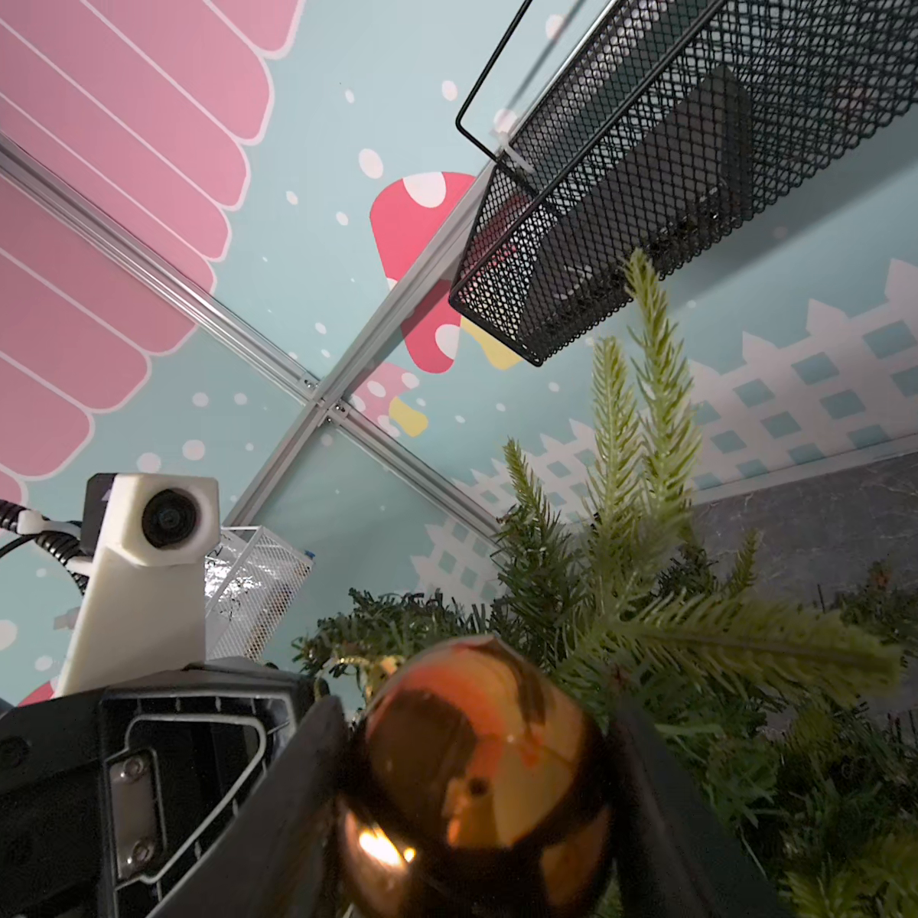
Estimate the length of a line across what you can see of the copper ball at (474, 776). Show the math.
Actual span ≈ 3.9 cm
Endpoints: (344, 778), (605, 775)
Span in pixels = √((605 - 344)² + (778 - 775)²) = 261 px
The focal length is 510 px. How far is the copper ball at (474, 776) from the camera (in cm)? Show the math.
Depth = focal length · actual span / span in pixels = 510 · 3.9 / 261 = 7.6 cm
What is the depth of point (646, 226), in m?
0.266
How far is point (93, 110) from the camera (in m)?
0.612
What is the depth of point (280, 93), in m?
0.508
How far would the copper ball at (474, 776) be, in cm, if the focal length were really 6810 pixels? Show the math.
Depth = focal length · actual span / span in pixels = 6810 · 3.9 / 261 = 101.8 cm
